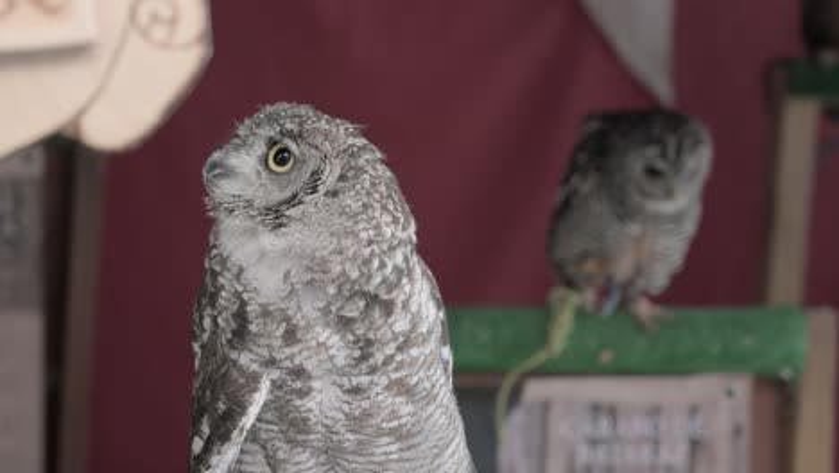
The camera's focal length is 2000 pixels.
From the image, the width of the owl near (630,208) is estimated at 15 centimetres.
The owl near (630,208) and the green wooden stand near (635,344) sit about 35 centimetres from each other.
End to end, the owl near (630,208) spans about 23 centimetres.
Between the green wooden stand near (635,344) and the wooden plank near (791,199), the more distant from the lens is the wooden plank.
Along the camera's viewing axis, the owl near (630,208) is 217 centimetres out.
The rope has a depth from the camera of 185 centimetres.
